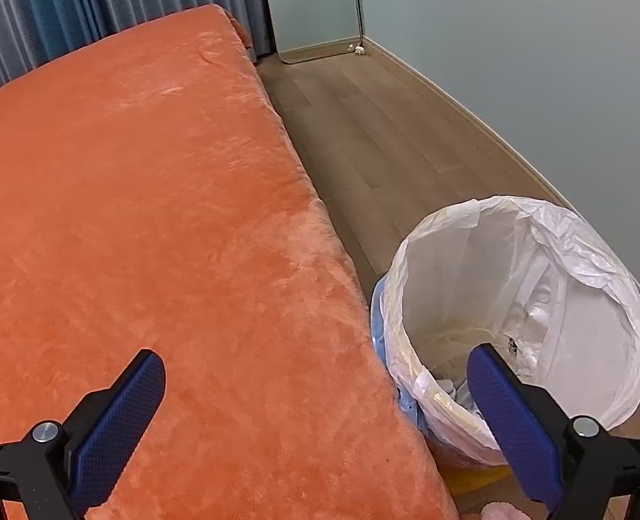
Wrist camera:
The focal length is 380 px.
I'd like the distance from the camera to the spot at [245, 402]. [inches] 11.2 inches.
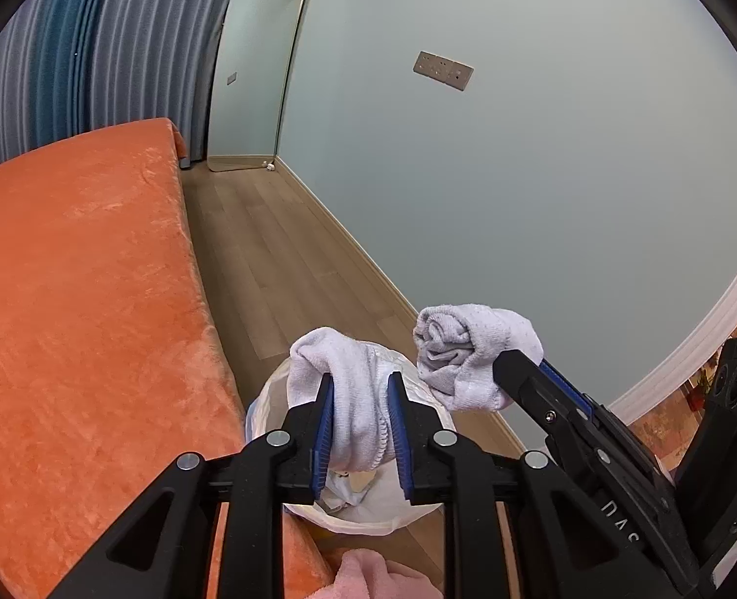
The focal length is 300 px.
I'd like the distance from the camera to the spot at [575, 190]. [inches] 24.5 inches.
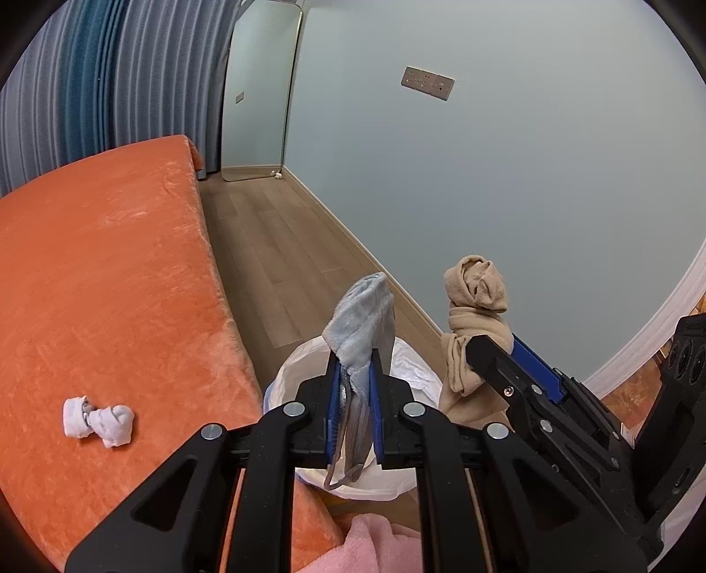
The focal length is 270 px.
I'd like the distance from the camera to the spot at [202, 373]. [inches] 13.1 inches.
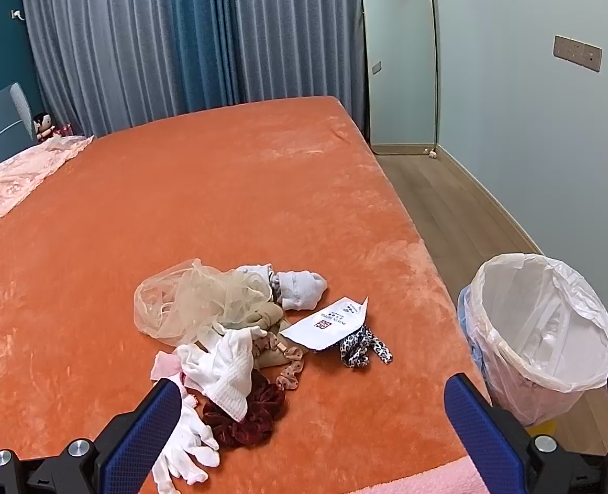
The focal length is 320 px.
I'd like the distance from the camera to the spot at [378, 50]. [inches] 71.2 inches.
